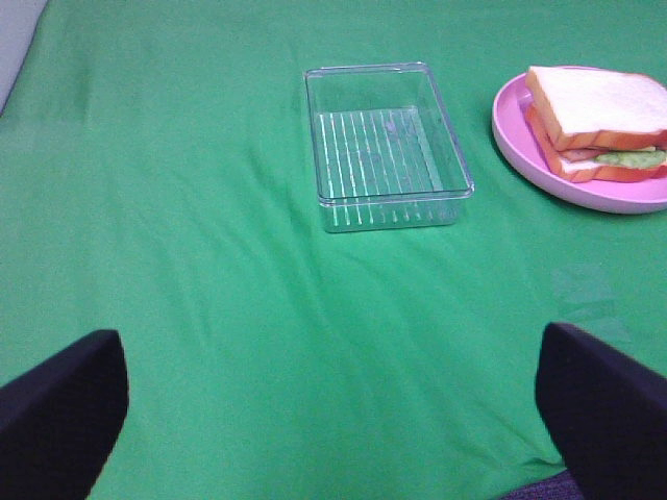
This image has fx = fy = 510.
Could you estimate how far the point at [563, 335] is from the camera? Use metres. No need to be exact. 0.11 metres
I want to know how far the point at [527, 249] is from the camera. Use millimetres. 450 millimetres
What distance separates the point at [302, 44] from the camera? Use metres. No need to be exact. 0.65 metres
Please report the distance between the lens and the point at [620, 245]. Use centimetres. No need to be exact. 45 centimetres
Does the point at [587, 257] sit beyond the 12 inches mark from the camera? yes
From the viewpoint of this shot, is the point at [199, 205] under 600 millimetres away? yes
